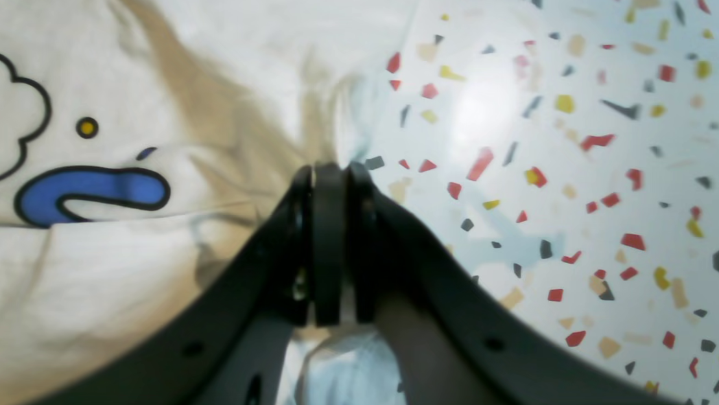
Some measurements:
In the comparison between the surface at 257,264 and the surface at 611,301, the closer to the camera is the surface at 257,264.
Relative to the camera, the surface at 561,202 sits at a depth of 21.2cm.
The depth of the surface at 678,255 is 21.7cm.
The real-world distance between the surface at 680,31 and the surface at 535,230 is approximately 14.3cm.
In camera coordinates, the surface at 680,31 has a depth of 22.1cm.
